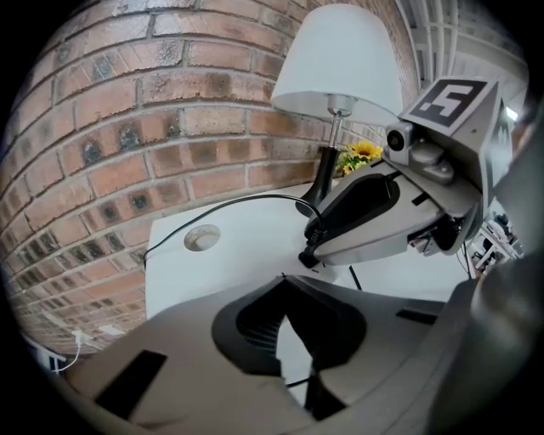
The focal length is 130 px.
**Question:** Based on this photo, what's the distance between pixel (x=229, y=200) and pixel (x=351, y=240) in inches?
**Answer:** 10.1

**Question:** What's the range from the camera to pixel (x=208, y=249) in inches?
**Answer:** 6.4

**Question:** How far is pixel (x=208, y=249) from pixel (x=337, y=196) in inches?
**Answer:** 6.9

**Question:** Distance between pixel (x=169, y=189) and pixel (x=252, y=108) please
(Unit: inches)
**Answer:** 8.4

